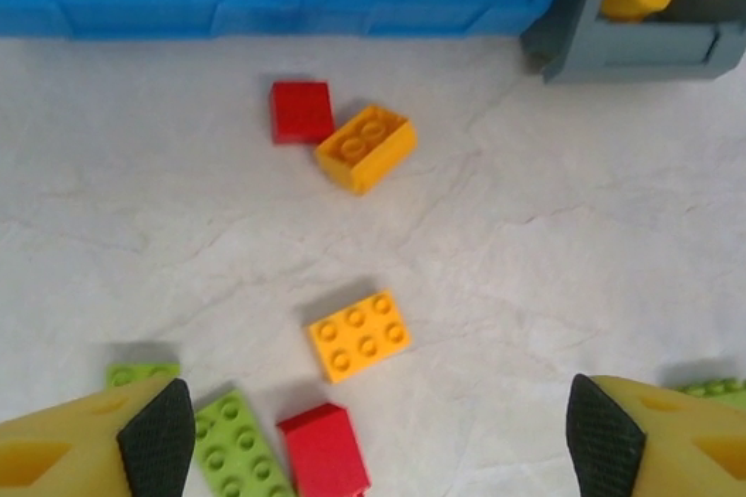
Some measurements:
If the robot turned its wrist camera as little as possible so that the green brick near (249, 484) just slipped out of view, would it turn left or right?
right

If the orange-yellow brick near (365, 332) started tipping sideways toward the green brick near (249, 484), which side of the orange-yellow brick near (365, 332), right or left as the camera sees it, would need a brace?
left

If the photo were a map with north at the top, would the orange-yellow brick near (365, 332) be north of the green brick near (249, 484)?
yes

